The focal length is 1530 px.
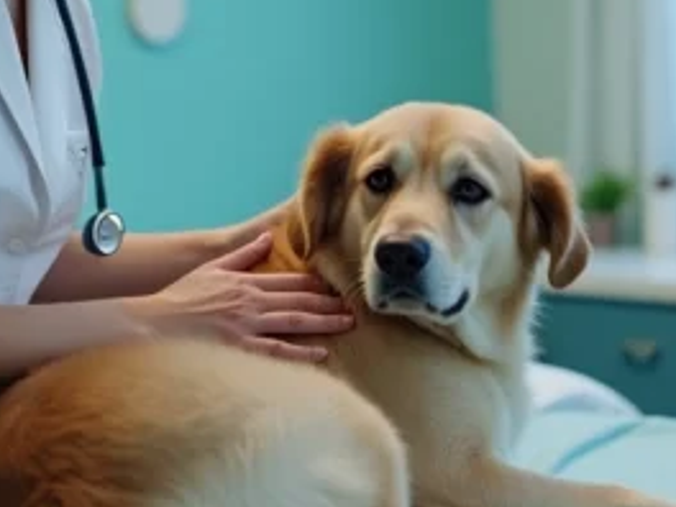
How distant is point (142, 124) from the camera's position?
3.47m

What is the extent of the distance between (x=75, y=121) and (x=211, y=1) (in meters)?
2.07

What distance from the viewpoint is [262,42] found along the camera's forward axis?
3.72 meters

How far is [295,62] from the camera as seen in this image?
150 inches

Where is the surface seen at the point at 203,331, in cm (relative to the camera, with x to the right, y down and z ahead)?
(-12, 7, 139)

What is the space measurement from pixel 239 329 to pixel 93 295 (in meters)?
0.34

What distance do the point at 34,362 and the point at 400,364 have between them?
367 mm

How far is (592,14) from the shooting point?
3.95m

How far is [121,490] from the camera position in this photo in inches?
45.9

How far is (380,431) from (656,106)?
264 cm

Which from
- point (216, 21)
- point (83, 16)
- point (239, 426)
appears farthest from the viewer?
point (216, 21)

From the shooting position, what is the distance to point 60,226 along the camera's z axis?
4.98 feet

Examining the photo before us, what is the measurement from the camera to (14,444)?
4.10 ft

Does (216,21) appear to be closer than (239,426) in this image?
No

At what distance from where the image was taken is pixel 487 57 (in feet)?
14.2

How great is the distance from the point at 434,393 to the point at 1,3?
55cm

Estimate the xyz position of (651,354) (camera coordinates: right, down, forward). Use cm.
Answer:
(66, 21, 324)

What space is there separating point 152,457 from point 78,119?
0.51 m

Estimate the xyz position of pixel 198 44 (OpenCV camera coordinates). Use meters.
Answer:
(-0.33, -0.49, 3.57)

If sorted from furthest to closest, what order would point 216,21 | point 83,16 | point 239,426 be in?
point 216,21, point 83,16, point 239,426

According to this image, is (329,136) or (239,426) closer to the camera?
(239,426)

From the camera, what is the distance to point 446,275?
1.50 m
